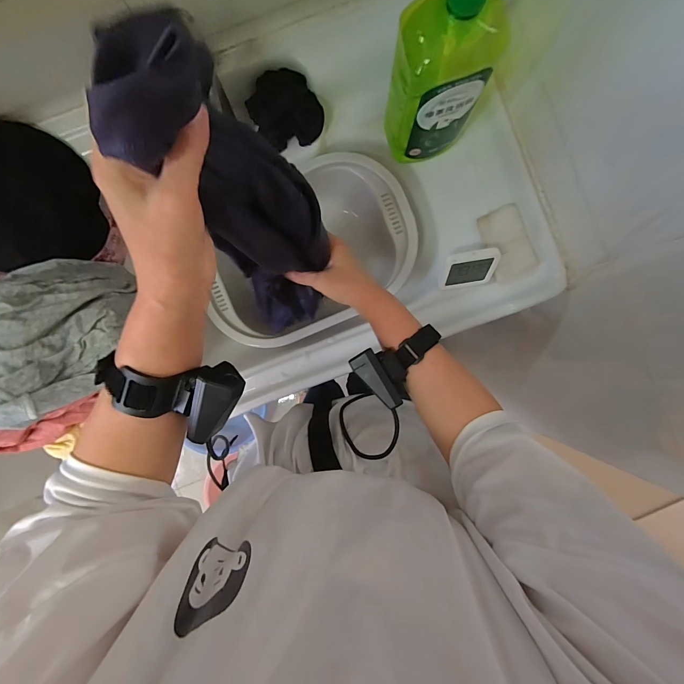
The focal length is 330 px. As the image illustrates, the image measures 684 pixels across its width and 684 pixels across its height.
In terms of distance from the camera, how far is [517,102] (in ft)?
1.567

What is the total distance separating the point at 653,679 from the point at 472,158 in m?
0.578

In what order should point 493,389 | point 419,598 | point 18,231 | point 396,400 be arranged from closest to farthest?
point 419,598
point 396,400
point 18,231
point 493,389

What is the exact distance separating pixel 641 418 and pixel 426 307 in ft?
1.361

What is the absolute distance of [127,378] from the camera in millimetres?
234

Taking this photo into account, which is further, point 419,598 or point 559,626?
point 419,598

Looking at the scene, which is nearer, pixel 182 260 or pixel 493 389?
pixel 182 260

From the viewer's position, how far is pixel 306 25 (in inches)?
17.96

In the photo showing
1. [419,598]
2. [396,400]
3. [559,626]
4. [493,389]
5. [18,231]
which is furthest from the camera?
[493,389]

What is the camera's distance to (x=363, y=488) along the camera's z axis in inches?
11.89

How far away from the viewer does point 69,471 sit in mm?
249

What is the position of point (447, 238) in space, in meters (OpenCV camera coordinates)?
(0.171, -0.167, 0.543)

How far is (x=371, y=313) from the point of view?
374 mm

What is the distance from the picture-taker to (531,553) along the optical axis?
0.712 ft

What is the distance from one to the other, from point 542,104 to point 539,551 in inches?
20.85

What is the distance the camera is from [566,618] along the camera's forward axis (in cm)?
17.6

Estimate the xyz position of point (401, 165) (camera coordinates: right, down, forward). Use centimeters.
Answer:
(9.6, -28.5, 54.8)

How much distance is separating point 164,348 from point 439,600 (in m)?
0.246

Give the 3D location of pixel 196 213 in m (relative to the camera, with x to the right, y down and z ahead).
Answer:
(-0.091, -0.080, 0.208)

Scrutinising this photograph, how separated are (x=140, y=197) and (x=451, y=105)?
0.382 m

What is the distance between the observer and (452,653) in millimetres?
173

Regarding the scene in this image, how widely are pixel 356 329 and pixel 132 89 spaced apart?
1.370 feet

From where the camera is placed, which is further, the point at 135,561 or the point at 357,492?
the point at 357,492
